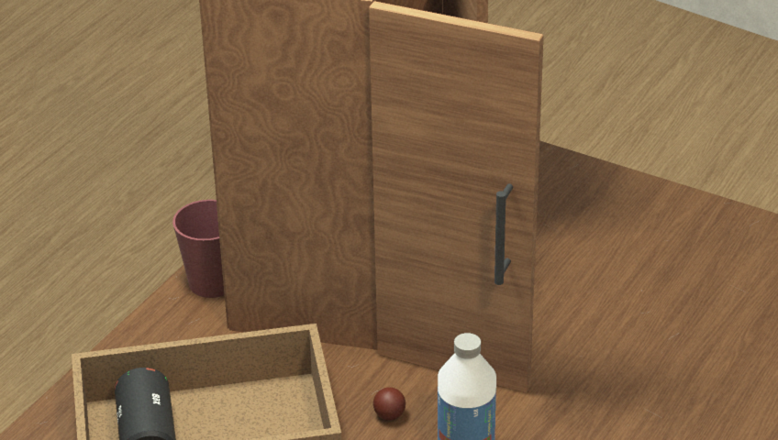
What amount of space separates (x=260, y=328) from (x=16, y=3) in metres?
2.71

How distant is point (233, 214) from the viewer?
2357 mm

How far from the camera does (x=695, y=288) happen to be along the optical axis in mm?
2527

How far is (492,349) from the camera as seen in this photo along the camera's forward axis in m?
2.35

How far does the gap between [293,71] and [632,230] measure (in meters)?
0.64

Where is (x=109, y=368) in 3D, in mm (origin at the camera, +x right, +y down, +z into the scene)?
(-340, 181, 2336)

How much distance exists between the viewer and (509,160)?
7.115ft

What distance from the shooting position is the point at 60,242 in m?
4.13

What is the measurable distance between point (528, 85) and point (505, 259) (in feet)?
0.81

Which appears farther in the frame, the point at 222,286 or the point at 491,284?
the point at 222,286

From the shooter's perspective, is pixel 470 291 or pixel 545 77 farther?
pixel 545 77

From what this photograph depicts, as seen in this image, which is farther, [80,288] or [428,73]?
[80,288]

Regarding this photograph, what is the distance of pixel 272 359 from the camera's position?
2374 mm

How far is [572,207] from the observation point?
8.776 ft

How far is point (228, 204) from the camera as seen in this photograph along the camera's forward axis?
7.707ft

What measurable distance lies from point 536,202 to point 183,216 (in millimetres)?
539

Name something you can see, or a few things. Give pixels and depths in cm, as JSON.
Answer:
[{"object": "cup", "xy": [200, 247], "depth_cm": 246.2}]

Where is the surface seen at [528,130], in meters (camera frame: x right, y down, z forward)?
(0.156, -0.100, 2.134)
